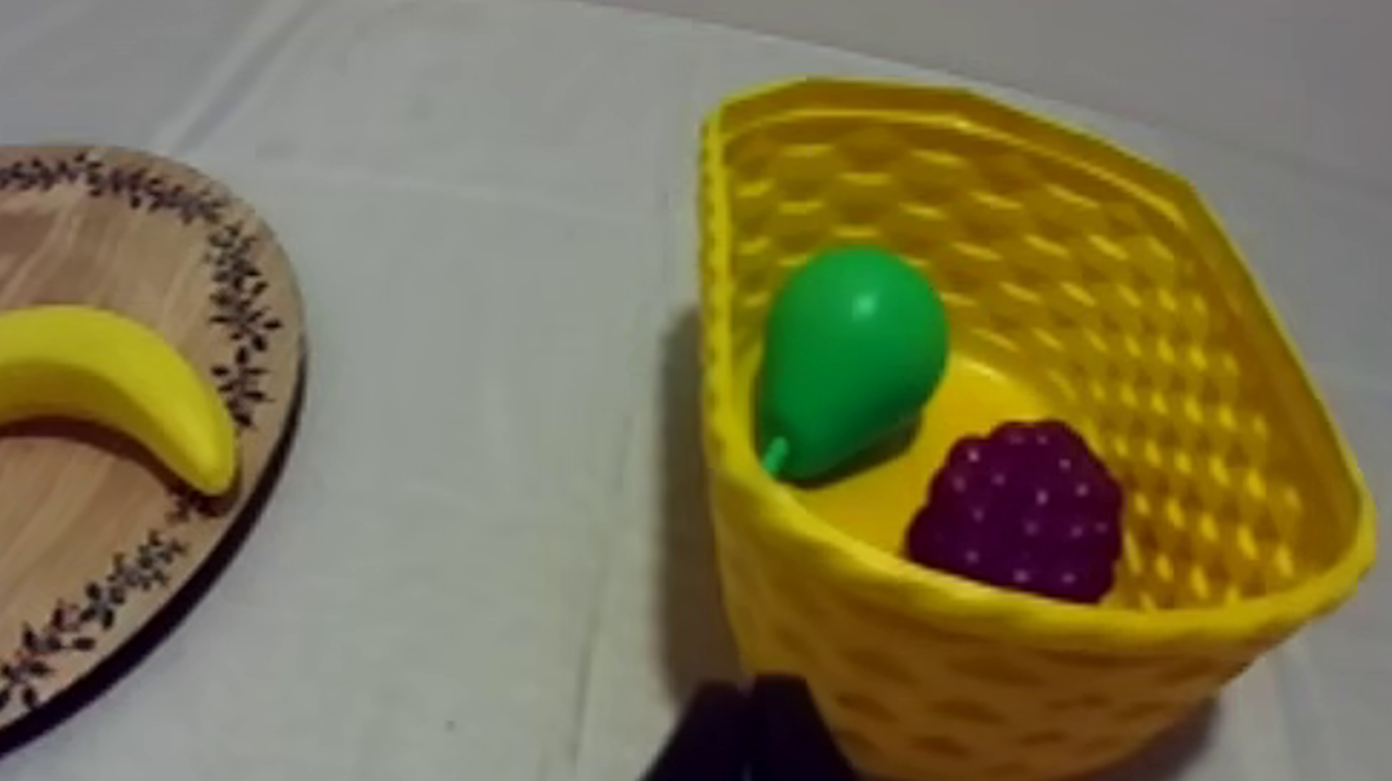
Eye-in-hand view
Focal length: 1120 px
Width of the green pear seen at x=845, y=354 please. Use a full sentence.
The estimated width of the green pear seen at x=845, y=354 is 5.8 cm.
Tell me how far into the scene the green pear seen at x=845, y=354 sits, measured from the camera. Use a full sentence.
The range from the camera to the green pear seen at x=845, y=354 is 34.8 cm.
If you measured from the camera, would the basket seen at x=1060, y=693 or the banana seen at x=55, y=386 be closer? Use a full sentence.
Of the two, the basket seen at x=1060, y=693 and the banana seen at x=55, y=386, the one nearest the camera is the basket.
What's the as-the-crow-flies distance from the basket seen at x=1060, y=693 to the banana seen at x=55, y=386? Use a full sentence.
Measured point to point, the basket seen at x=1060, y=693 and the banana seen at x=55, y=386 are 30.2 cm apart.
